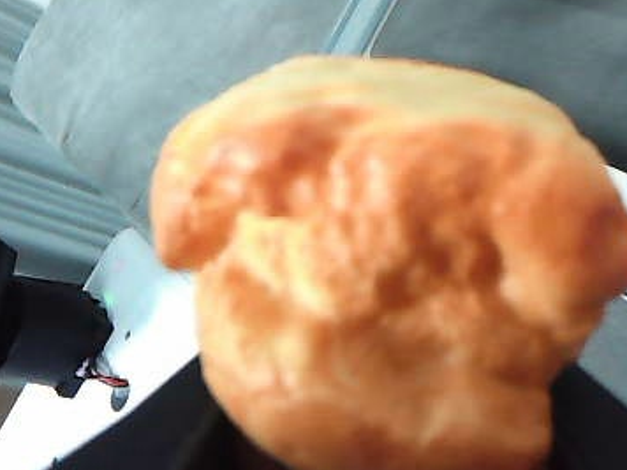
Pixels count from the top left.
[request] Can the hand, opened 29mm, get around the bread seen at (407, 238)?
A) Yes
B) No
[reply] B)
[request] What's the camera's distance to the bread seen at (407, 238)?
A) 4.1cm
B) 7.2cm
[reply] B)
